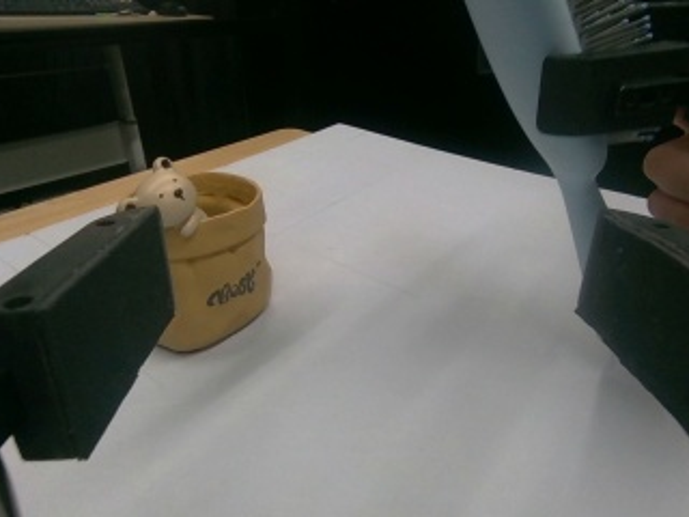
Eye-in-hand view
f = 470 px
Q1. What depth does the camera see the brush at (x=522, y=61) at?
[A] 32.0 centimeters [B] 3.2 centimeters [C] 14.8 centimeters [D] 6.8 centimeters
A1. [C] 14.8 centimeters

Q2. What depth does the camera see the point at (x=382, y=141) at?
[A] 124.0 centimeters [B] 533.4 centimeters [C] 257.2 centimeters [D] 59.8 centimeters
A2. [D] 59.8 centimeters

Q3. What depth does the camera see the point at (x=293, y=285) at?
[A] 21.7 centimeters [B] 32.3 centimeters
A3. [B] 32.3 centimeters

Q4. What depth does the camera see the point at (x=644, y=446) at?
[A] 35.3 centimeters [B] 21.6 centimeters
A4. [B] 21.6 centimeters

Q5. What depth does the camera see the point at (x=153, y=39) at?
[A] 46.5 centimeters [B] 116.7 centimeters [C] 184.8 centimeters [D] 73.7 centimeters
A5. [B] 116.7 centimeters

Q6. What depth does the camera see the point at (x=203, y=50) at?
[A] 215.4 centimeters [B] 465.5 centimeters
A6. [A] 215.4 centimeters

